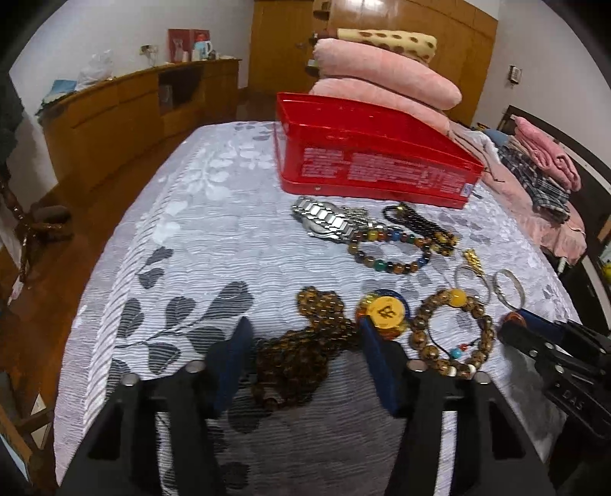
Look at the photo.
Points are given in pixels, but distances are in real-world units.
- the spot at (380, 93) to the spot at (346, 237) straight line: 92 centimeters
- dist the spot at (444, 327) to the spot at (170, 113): 204 centimeters
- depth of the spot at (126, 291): 12 centimeters
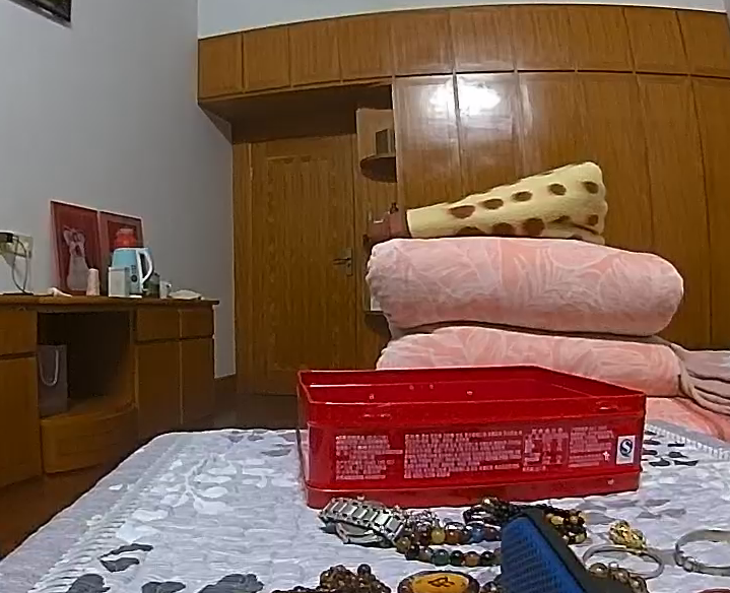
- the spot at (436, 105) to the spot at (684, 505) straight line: 356 centimeters
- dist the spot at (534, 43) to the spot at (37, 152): 290 centimeters
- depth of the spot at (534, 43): 356 centimeters
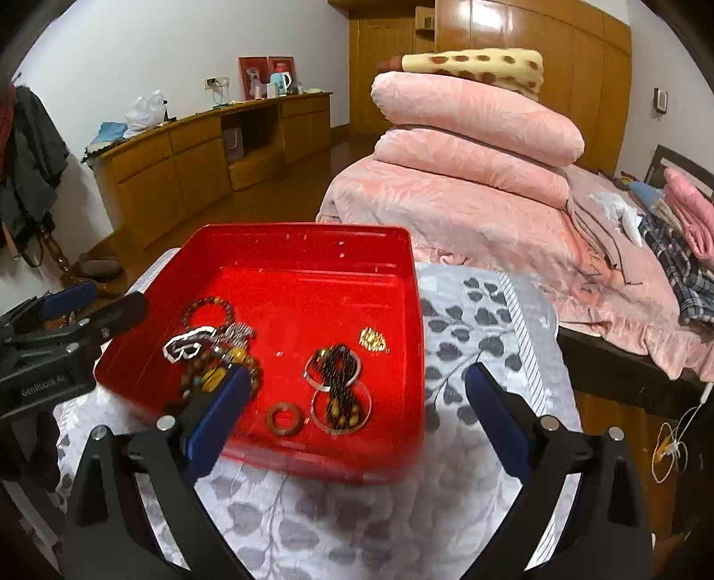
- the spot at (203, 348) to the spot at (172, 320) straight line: 6 centimeters
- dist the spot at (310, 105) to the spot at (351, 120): 163 centimeters
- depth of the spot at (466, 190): 68 centimeters
